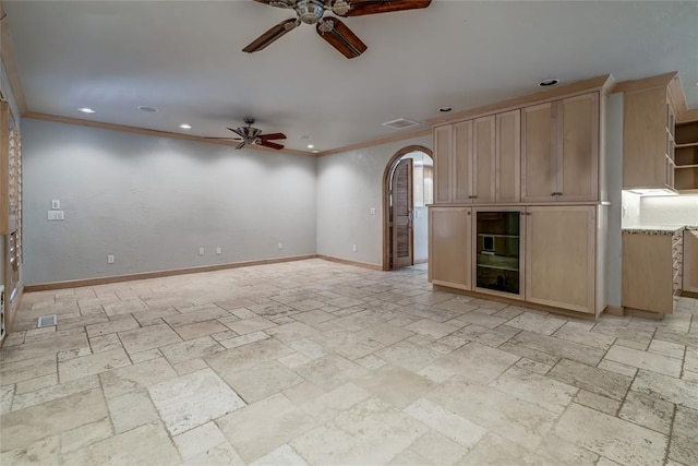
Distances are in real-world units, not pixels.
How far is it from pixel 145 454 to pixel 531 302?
3.78m

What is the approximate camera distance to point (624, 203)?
3750 mm

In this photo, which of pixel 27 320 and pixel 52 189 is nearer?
pixel 27 320

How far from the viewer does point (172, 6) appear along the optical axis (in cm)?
223

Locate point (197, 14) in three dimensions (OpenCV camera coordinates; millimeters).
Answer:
(-1038, -1499, 2312)

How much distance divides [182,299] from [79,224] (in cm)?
227

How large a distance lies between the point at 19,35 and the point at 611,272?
582 centimetres

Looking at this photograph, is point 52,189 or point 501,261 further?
point 52,189

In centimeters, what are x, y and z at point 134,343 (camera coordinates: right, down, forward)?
(-184, 94, 288)

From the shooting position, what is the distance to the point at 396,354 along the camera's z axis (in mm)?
2635

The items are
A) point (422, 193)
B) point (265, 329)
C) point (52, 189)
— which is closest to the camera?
point (265, 329)

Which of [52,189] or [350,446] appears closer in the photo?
[350,446]

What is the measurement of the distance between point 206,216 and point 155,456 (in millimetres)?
5247

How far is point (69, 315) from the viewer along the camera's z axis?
3.65 m

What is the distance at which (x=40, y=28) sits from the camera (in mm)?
2494

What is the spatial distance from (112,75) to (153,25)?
4.13 feet

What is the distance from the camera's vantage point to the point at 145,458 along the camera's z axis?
1525 millimetres

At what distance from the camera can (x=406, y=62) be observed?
3.04m

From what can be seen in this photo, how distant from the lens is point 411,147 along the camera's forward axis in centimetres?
589

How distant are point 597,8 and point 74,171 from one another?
637 cm

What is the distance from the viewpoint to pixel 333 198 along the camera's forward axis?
7.51m

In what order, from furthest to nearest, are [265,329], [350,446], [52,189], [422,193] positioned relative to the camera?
[422,193] > [52,189] > [265,329] > [350,446]

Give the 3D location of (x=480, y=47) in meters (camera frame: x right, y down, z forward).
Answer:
(1.07, -1.51, 2.74)
